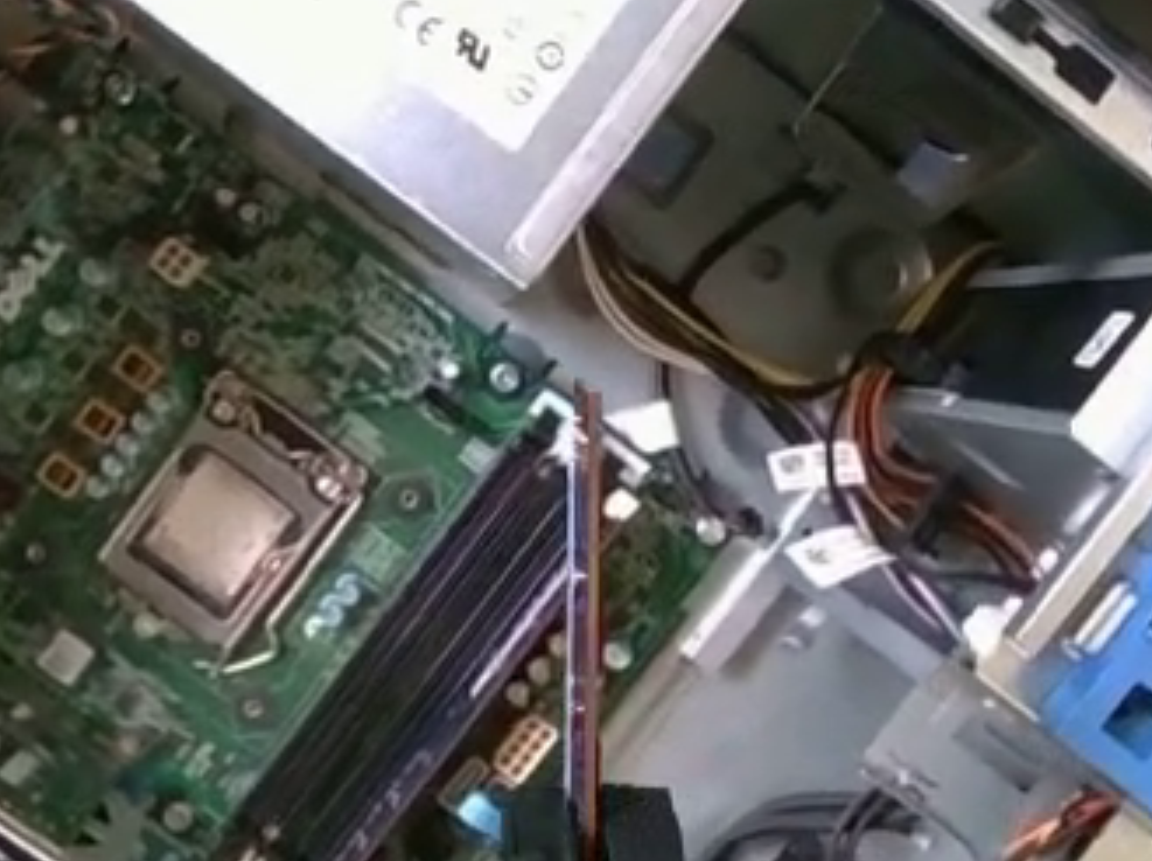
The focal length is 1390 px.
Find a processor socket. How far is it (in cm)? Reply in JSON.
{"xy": [232, 526], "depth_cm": 38.5}
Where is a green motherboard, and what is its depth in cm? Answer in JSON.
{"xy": [138, 449], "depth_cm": 38.1}
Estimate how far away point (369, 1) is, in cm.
23.8
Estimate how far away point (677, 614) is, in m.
0.40
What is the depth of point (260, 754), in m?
0.40
